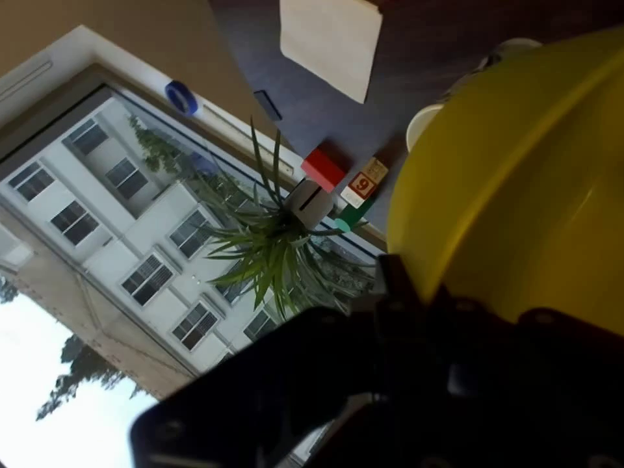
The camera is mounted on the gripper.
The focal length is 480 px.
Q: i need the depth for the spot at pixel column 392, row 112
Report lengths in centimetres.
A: I'd estimate 54.6 cm.
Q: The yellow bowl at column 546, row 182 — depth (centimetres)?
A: I'd estimate 21.6 cm.
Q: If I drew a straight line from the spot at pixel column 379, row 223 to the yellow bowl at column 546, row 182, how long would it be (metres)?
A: About 0.523 m, straight-line.
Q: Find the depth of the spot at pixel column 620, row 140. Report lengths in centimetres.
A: That's 19.9 cm.
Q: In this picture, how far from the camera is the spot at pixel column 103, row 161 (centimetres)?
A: It's about 177.4 cm away.
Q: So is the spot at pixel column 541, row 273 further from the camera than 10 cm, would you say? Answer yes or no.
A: yes
